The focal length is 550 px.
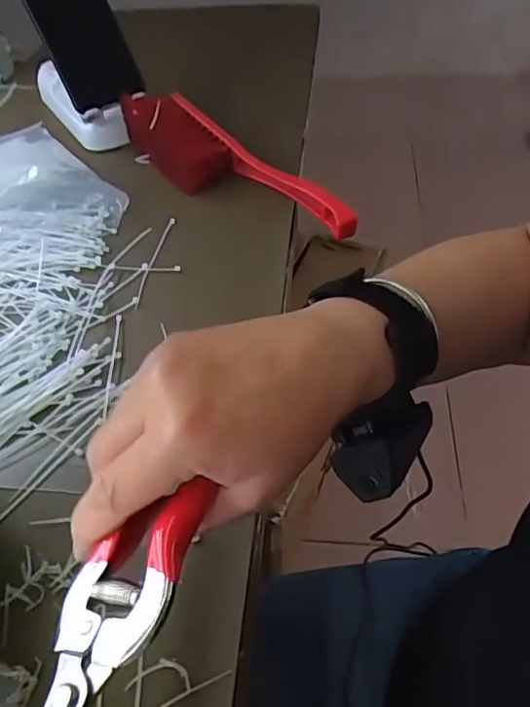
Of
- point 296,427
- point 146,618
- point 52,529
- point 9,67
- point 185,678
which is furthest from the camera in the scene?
point 9,67

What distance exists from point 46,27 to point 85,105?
0.075m

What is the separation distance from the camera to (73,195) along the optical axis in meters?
0.536

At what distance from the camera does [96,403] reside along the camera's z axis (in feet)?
1.290

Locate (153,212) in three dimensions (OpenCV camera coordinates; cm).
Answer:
(-10.6, -13.4, 52.7)

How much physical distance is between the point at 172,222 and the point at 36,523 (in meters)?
0.292

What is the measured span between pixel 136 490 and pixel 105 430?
31mm

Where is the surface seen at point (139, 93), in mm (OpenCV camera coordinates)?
(-130, -270, 573)

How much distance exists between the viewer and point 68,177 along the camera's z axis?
54.9cm

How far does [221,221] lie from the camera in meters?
0.527

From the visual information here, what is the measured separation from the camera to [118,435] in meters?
0.211

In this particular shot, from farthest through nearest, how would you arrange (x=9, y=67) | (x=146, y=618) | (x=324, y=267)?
(x=324, y=267) > (x=9, y=67) > (x=146, y=618)

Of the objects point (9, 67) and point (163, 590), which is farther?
point (9, 67)

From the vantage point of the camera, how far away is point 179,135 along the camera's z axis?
547 millimetres

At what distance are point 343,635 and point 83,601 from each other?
378mm

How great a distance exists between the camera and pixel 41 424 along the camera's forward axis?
1.260 feet

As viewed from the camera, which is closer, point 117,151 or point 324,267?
point 117,151

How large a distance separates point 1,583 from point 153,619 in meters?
0.178

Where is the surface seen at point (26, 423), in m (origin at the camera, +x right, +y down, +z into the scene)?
(-0.166, 0.049, 0.385)

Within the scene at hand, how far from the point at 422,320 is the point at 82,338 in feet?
0.922

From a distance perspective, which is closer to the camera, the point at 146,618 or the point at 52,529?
the point at 146,618

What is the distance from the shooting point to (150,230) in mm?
508

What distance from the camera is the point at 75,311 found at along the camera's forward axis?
1.452 feet
